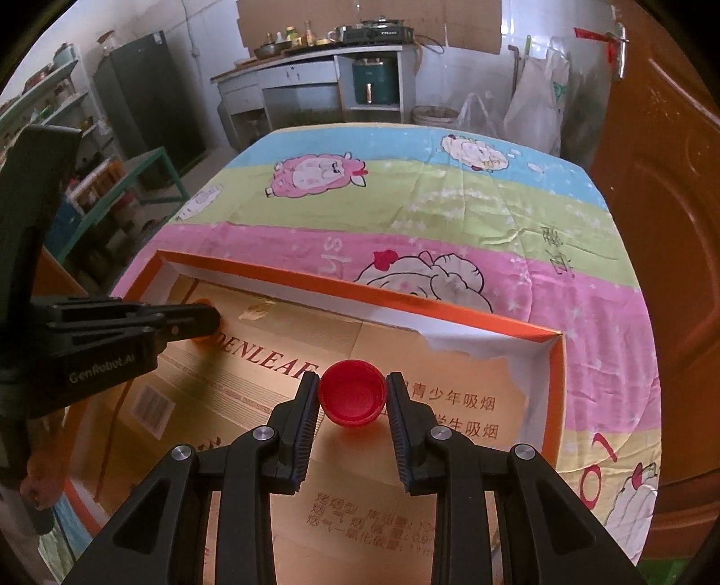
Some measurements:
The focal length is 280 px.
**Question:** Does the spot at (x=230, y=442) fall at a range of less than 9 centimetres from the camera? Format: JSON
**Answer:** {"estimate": false}

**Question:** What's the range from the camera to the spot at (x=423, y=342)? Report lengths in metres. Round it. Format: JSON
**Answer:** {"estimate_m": 0.15}

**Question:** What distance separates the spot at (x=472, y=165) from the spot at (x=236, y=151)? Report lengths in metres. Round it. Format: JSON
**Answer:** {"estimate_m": 2.13}

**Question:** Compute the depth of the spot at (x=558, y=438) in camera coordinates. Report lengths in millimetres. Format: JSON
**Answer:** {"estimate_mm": 88}

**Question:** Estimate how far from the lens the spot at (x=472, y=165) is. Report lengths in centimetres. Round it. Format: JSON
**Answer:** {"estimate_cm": 27}

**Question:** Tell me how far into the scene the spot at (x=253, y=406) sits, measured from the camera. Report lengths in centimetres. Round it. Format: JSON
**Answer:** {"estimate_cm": 14}

